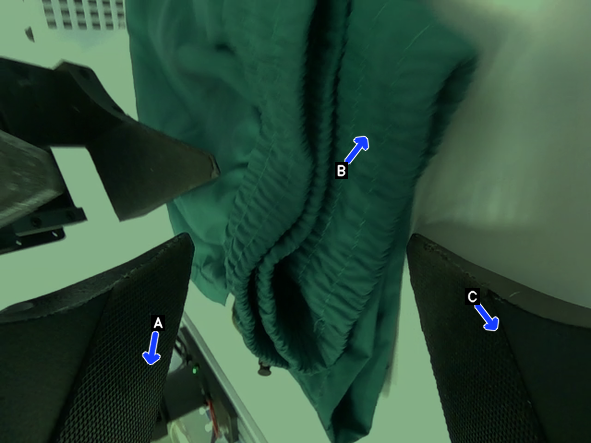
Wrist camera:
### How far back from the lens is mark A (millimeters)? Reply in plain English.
About 111 millimetres from the camera.

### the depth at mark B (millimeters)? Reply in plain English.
It's roughly 139 millimetres from the lens.

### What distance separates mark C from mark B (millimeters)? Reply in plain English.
It comes to 81 millimetres.

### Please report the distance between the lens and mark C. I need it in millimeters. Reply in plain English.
Roughly 84 millimetres.

